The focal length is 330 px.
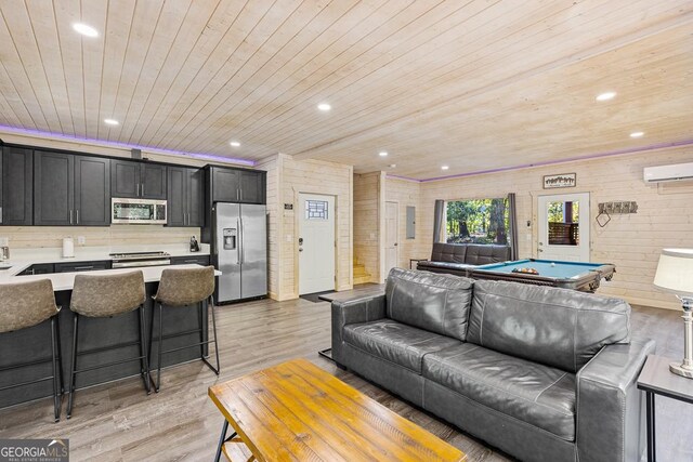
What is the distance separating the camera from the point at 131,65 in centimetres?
270

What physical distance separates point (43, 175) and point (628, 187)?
9047mm

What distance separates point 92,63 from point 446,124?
12.2 feet

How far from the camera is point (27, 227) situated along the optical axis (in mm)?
4594

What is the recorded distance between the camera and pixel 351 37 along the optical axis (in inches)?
92.0

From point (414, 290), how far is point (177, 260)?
4.10 meters

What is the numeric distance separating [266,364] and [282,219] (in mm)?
3126

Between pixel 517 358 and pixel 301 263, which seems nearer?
pixel 517 358

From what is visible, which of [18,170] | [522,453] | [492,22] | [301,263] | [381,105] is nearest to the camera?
[522,453]

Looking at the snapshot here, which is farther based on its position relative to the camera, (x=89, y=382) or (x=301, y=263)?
(x=301, y=263)

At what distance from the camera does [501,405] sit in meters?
1.82

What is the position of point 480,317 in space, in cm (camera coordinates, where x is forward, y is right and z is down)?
(252, 103, 67)

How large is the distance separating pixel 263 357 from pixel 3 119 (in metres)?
4.31

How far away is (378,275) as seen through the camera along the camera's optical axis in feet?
25.1

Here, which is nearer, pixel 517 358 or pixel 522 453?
pixel 522 453

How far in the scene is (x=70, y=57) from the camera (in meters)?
2.58

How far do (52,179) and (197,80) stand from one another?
124 inches

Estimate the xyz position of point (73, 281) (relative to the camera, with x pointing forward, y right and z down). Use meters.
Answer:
(2.62, -2.19, 0.41)

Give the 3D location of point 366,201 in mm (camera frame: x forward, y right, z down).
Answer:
(7930, 486, -709)

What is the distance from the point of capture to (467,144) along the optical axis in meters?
5.22

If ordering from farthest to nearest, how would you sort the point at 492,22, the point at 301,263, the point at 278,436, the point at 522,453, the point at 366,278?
the point at 366,278, the point at 301,263, the point at 492,22, the point at 522,453, the point at 278,436

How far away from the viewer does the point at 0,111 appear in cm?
372

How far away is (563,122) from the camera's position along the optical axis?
4.18 meters
